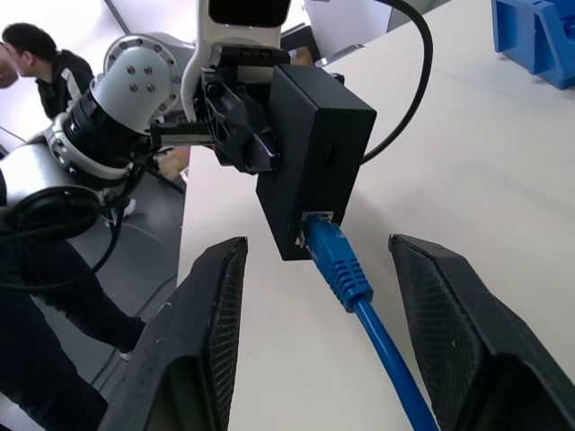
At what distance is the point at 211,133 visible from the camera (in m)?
0.189

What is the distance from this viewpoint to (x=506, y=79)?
15.91 inches

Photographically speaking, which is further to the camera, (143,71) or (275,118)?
(143,71)

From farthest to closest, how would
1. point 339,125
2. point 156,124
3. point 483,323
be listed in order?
point 156,124 → point 339,125 → point 483,323

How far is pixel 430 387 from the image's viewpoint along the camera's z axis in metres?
0.075

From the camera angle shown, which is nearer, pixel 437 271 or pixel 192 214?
pixel 437 271

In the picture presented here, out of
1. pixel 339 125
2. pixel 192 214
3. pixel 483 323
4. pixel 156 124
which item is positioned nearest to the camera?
pixel 483 323

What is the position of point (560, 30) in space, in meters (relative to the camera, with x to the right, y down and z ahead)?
(0.251, -0.168, 0.317)

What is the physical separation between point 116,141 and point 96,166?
2.8cm

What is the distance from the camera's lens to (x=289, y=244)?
0.148 metres

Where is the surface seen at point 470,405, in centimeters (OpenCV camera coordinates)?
(3.3, 3.4, 6.2)

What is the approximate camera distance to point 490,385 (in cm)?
6.0

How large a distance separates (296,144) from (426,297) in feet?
0.234

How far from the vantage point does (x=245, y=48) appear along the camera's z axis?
18.4 cm

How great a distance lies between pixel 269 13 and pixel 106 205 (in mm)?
206

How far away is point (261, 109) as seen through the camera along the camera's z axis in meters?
0.152

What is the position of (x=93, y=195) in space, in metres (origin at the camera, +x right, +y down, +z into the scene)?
(-0.157, -0.017, 0.291)

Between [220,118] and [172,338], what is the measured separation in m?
0.125

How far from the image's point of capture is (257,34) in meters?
0.189

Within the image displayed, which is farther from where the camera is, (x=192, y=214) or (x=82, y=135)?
(x=192, y=214)

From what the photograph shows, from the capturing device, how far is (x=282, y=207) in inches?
5.78

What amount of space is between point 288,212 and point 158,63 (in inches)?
6.68

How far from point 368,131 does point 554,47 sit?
320mm
